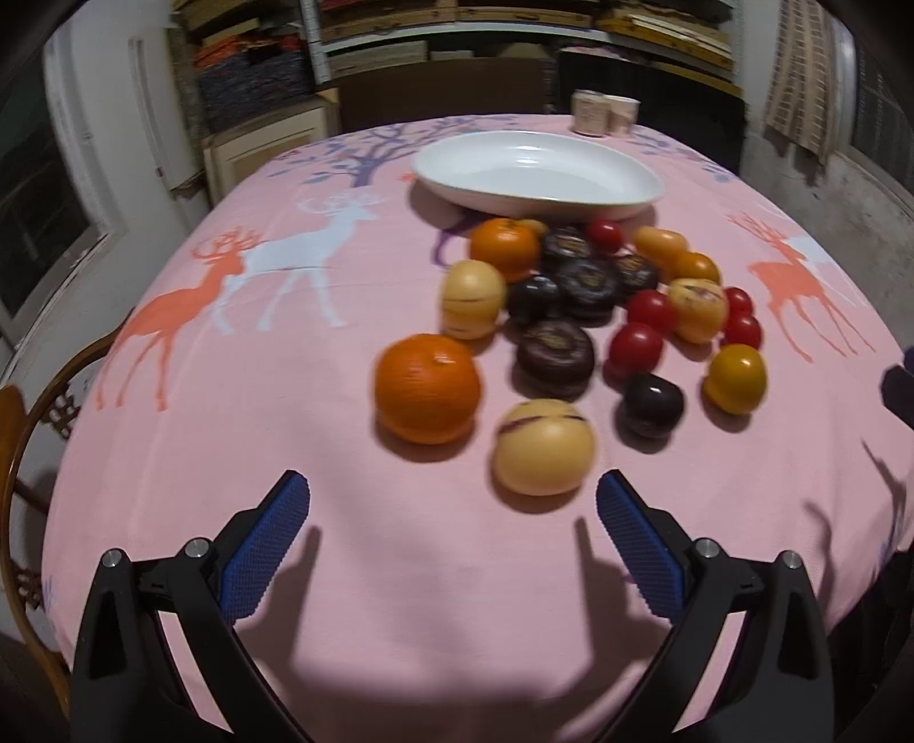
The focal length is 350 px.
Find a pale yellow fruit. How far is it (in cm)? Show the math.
Position in the image: (474, 290)
Edges: (440, 295), (503, 305)
Apparent span = sqrt((503 - 440)^2 + (305 - 295)^2) = 64 px
Real span ≈ 3.2 cm
Depth = focal length * real span / apparent span = 350 * 3.2 / 64 = 17.5 cm
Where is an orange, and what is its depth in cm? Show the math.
Position in the image: (427, 378)
Edges: (427, 334), (427, 444)
Apparent span = 444 - 334 = 110 px
Real span ≈ 4.4 cm
Depth = focal length * real span / apparent span = 350 * 4.4 / 110 = 14.0 cm
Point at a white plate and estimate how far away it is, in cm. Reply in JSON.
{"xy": [506, 174], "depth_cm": 33.9}
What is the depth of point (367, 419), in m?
0.162
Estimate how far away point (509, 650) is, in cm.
9.4
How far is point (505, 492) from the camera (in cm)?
13.5
